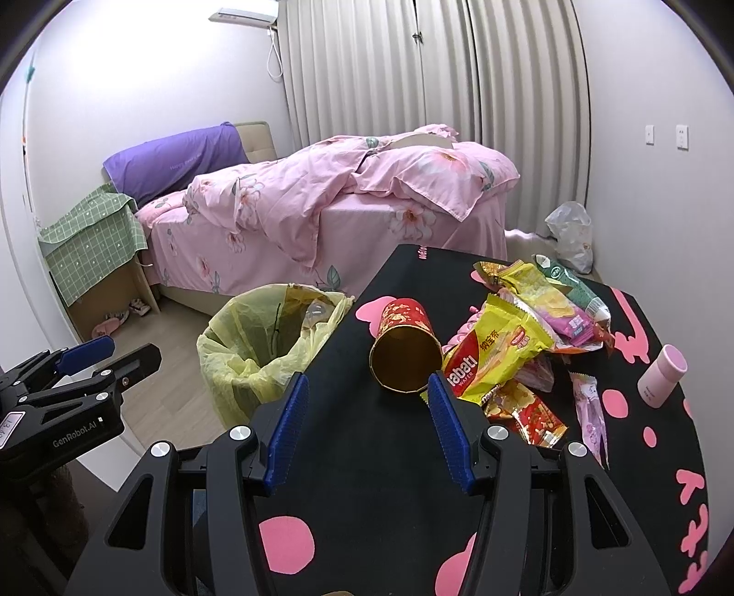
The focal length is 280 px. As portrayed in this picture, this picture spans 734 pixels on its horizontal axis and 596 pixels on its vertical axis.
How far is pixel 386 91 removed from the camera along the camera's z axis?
188.4 centimetres

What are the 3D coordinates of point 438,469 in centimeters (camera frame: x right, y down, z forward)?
(5.7, 12.9, 19.6)

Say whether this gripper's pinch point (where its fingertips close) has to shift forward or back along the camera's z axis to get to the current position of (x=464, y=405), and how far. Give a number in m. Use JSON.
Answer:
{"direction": "back", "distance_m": 0.036}

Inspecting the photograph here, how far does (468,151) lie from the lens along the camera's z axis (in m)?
0.760

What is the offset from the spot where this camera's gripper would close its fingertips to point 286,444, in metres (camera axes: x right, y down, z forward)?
(-0.028, 0.009, -0.045)

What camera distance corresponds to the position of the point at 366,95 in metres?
1.962

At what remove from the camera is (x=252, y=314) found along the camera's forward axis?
42.7cm

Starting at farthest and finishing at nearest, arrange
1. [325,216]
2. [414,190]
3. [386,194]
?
[325,216] → [386,194] → [414,190]

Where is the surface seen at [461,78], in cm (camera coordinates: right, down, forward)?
(72.0, -176.1, 154.3)

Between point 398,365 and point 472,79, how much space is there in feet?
7.612

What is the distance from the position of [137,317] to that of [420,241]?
181.0cm

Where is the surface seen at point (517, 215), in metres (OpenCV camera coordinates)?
(1.202, -0.745, 1.965)

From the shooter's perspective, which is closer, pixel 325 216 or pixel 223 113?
pixel 325 216

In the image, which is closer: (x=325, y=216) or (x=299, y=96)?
(x=325, y=216)

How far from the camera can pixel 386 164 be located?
596mm

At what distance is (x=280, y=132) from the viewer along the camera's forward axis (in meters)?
2.367

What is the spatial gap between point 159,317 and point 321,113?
2.220 meters

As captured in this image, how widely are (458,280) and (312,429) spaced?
31.7 centimetres

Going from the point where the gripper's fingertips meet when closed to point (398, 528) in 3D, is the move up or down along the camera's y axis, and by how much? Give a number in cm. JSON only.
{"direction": "down", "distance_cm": 12.1}

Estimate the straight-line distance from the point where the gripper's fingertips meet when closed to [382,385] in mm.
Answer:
138

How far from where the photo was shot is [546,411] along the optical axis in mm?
205

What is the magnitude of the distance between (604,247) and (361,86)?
7.438 feet

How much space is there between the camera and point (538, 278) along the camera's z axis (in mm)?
294

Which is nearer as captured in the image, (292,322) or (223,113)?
(292,322)

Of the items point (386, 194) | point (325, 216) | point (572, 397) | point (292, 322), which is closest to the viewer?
point (572, 397)

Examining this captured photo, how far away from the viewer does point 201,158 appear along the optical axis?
1.598 m

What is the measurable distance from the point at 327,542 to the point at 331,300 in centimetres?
32.2
